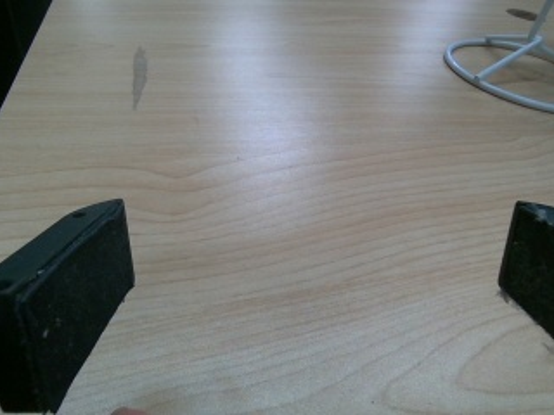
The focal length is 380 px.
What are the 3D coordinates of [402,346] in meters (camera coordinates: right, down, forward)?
(0.044, 0.049, 0.132)

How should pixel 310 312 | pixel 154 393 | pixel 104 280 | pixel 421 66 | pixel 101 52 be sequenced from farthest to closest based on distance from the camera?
pixel 421 66
pixel 101 52
pixel 310 312
pixel 154 393
pixel 104 280

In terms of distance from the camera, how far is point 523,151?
235 mm

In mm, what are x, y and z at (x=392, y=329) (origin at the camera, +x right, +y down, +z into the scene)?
(42, 44, 136)

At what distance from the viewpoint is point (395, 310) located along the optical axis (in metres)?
0.14

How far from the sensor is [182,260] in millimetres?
149

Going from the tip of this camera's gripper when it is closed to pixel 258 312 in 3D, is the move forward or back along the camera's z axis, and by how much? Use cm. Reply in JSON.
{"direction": "forward", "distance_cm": 2.4}

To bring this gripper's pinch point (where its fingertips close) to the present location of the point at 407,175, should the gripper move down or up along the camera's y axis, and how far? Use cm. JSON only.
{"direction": "up", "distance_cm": 1.9}

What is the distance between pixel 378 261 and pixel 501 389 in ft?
0.20

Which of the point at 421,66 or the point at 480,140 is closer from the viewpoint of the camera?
the point at 480,140

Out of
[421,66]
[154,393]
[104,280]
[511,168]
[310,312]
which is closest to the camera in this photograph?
[104,280]

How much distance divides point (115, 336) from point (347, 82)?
0.23 meters

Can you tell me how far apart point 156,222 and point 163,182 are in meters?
0.03

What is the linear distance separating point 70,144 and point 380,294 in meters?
0.17

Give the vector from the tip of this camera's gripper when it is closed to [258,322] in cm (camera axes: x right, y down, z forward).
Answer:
(-1.6, 3.9, 2.1)

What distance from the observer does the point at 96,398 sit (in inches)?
4.34

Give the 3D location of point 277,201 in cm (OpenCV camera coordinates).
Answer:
(0.0, -0.3, 17.8)

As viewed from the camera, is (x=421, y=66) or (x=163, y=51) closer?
(x=163, y=51)

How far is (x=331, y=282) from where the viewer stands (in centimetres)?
14.9

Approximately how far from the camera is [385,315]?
0.459 ft

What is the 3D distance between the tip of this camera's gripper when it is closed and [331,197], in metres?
0.07

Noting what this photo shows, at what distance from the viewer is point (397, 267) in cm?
15.7

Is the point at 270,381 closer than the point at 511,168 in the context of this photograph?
Yes

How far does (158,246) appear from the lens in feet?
0.50

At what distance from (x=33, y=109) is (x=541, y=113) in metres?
0.34

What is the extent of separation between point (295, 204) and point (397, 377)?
0.09 metres

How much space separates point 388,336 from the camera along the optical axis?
0.13 meters
